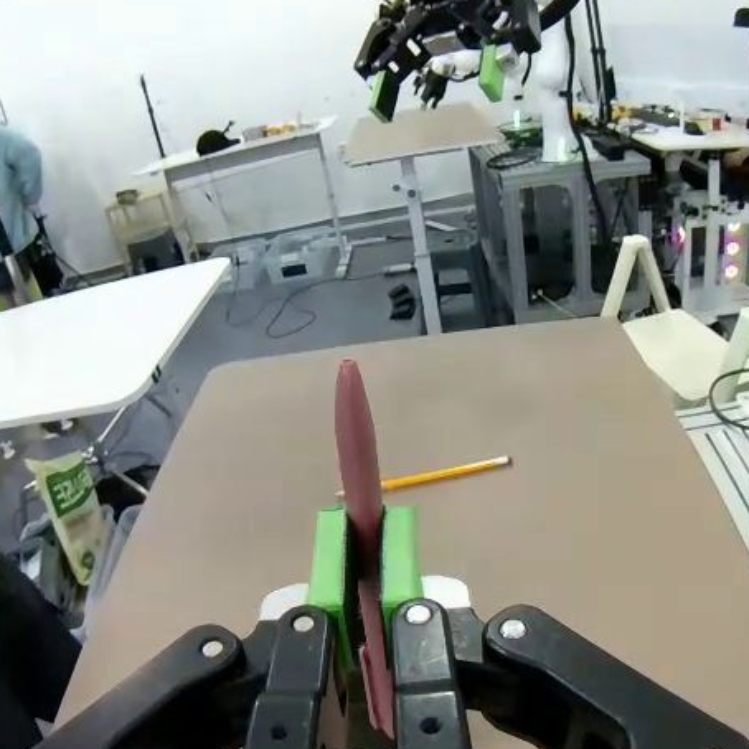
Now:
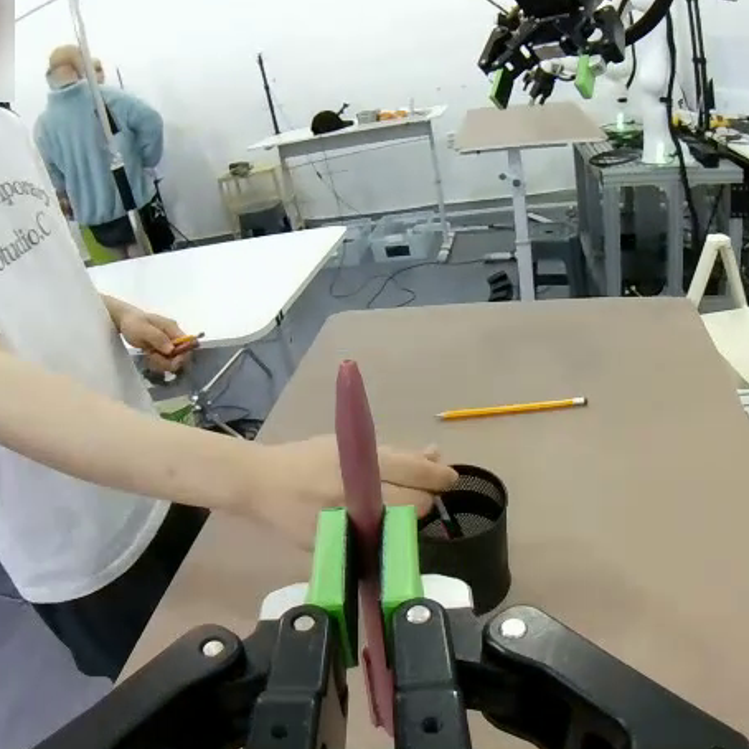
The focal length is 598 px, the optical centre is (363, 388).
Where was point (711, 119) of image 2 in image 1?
[613, 110]
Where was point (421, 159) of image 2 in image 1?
[312, 173]
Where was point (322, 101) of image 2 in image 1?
[207, 120]
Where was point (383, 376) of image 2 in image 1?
[272, 445]
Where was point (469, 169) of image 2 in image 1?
[361, 181]
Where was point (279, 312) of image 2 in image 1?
[156, 368]
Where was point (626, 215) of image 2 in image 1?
[527, 216]
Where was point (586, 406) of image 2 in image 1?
[512, 465]
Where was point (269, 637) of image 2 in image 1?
on the gripper
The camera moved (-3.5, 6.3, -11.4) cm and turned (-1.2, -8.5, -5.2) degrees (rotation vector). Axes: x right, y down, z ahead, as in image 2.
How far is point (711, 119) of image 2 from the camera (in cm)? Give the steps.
Same point in image 1: (613, 110)
Lens distortion: too large to triangulate
Depth by eye ≈ 223.1 cm
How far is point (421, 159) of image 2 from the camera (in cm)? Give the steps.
Same point in image 1: (312, 173)
Lens distortion: too large to triangulate
Depth by eye ≈ 411.3 cm
